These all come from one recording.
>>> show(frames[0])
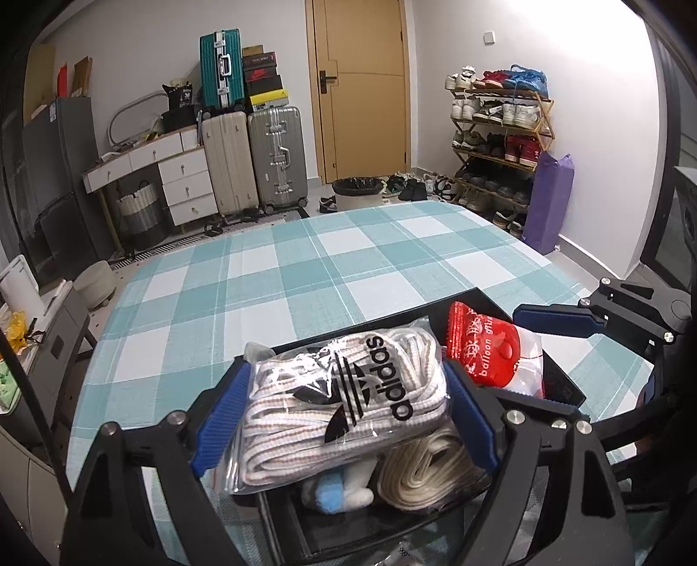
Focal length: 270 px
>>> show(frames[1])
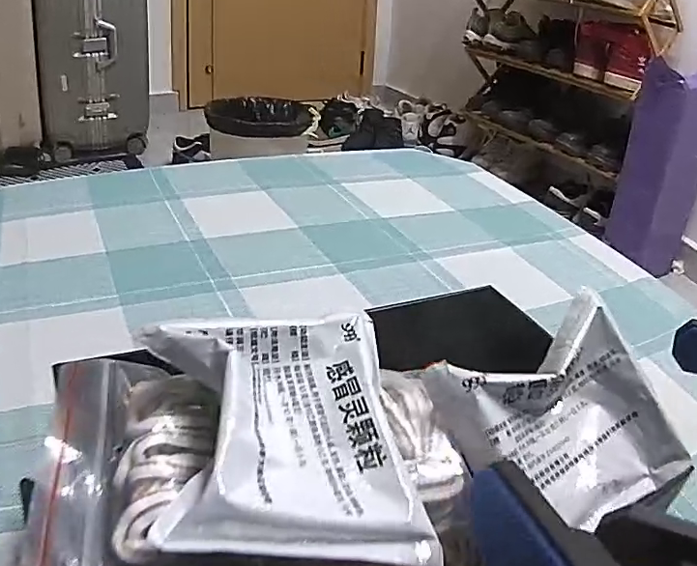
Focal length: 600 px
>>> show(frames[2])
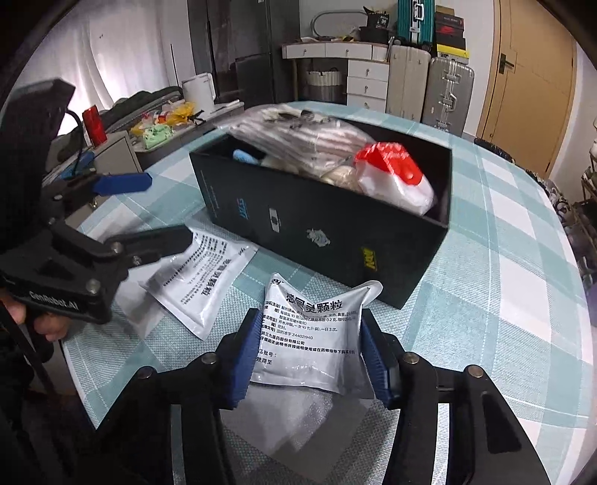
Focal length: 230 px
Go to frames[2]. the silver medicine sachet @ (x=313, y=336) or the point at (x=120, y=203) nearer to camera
The silver medicine sachet @ (x=313, y=336).
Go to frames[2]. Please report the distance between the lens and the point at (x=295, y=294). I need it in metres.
0.132m.
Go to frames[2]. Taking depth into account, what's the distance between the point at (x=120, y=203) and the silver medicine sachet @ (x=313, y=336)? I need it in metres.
0.325m.
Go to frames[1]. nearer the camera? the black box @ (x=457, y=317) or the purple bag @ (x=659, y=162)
The black box.
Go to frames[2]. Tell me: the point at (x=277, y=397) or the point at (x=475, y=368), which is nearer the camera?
The point at (x=475, y=368).
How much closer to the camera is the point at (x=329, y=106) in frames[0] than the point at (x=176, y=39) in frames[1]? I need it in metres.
0.297m.
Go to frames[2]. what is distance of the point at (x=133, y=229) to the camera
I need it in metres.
0.201m.
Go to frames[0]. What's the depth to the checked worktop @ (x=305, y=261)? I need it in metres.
0.371m.
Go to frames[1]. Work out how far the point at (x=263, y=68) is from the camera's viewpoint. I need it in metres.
2.419m.
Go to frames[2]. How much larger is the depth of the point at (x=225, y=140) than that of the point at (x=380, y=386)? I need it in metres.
0.091m.
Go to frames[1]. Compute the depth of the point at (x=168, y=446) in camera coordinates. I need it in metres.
0.134m.
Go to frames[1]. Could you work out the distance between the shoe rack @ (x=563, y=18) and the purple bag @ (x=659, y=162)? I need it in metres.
0.599m.
